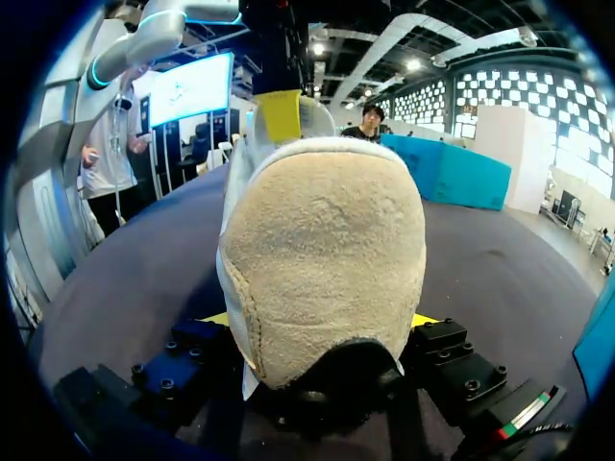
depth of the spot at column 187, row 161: 224.6 cm
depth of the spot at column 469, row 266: 19.6 cm
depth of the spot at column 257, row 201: 5.4 cm
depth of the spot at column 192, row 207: 32.2 cm
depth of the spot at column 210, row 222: 26.9 cm
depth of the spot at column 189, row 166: 230.2 cm
